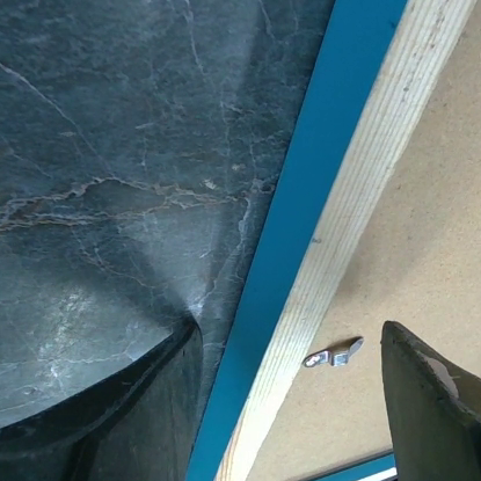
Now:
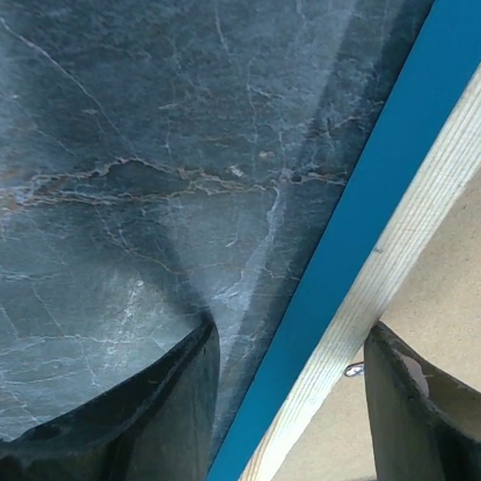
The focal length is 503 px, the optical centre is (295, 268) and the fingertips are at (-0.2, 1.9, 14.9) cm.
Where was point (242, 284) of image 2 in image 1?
[215, 293]
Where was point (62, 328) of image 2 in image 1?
[35, 352]
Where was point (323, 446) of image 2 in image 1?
[295, 438]
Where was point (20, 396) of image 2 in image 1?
out of view
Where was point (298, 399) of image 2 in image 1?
[260, 395]
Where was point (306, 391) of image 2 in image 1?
[267, 386]
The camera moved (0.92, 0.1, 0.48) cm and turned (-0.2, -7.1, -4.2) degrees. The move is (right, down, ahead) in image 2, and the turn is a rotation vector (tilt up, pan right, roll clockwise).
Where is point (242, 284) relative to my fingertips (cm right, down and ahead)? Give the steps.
Same point in image 1: (215, 293)
Lens distortion: small
Without the rotation = (215, 293) rotated by (0.2, 7.1, 4.2) degrees = (276, 287)
Disparity in x = 276 − 242 = 34 px
Pixels from centre = 276 − 295 = -19 px
Depth = (focal length × move right − pixels from centre × move ahead) / disparity = (503 × 0.92 − (-19) × 0.48) / 34 = (462.76 − (-9.12)) / 34 = 471.88 / 34 = 13.9 cm
Right of the camera = (x − centre x) × depth / focal length = (242 − 295) × 13.9 / 503 = -1.5 cm
Down from the camera = (y − centre y) × depth / focal length = (284 − 268) × 13.9 / 503 = 0.4 cm
From the fingertips = (right, down, depth) − fingertips = (-1.5, 0.4, 13.9) − (-0.2, 1.9, 14.9) = (-1.3, -1.5, -1.0) cm
Between the fingers? maybe
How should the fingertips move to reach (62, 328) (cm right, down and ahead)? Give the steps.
Same point in image 1: (35, 352)
Lens distortion: small
Without the rotation = (35, 352) rotated by (0.2, 7.1, 4.2) degrees = (105, 330)
Disparity in x = 105 − 62 = 43 px
Pixels from centre = 105 − 295 = -190 px
Depth = (focal length × move right − pixels from centre × move ahead) / disparity = (503 × 0.92 − (-190) × 0.48) / 43 = (462.76 − (-91.2)) / 43 = 553.96 / 43 = 12.9 cm
Right of the camera = (x − centre x) × depth / focal length = (62 − 295) × 12.9 / 503 = -6.0 cm
Down from the camera = (y − centre y) × depth / focal length = (328 − 268) × 12.9 / 503 = 1.5 cm
From the fingertips = (right, down, depth) − fingertips = (-6.0, 1.5, 12.9) − (-0.2, 1.9, 14.9) = (-5.8, -0.4, -2.0) cm
Between the fingers? no
